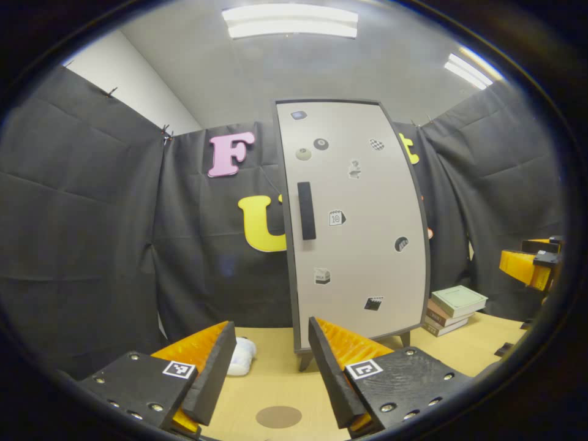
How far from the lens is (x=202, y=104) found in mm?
2231

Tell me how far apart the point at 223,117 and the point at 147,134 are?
2.108m

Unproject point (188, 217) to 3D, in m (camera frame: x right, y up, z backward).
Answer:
(-0.582, 0.019, -0.975)

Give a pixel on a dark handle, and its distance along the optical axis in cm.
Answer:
(306,210), 47.3 cm

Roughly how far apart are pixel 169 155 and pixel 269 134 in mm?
710

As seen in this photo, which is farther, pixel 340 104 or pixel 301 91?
pixel 301 91

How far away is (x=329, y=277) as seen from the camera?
18.22 inches

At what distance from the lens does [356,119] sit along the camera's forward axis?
55.0 centimetres

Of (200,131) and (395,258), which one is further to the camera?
(200,131)

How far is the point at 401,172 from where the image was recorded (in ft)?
1.649

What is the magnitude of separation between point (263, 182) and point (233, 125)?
605 mm

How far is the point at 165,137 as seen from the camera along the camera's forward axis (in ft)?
3.723

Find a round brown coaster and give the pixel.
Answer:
[278, 416]

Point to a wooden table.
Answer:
(273,374)

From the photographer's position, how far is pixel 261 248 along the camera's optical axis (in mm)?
940

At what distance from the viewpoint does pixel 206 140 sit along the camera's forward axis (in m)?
1.156

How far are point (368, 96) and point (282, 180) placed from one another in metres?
2.664

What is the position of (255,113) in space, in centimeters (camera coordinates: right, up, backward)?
(-54.7, 190.8, -260.1)

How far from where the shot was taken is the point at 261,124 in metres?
1.217

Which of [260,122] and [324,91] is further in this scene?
[324,91]

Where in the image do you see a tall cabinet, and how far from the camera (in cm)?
(356, 226), 48.3 cm
